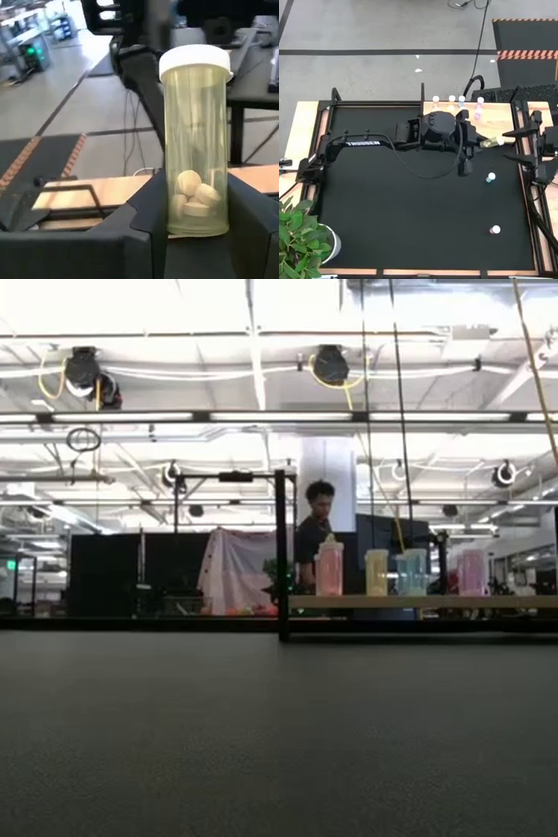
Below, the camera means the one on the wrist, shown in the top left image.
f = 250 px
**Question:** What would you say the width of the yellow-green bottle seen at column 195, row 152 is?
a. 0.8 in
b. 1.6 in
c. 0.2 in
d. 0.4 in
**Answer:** a

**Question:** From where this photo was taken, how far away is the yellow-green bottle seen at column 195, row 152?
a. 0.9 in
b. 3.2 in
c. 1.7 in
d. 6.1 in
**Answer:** b

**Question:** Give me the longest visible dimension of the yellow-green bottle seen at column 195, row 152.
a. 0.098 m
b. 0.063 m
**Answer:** b

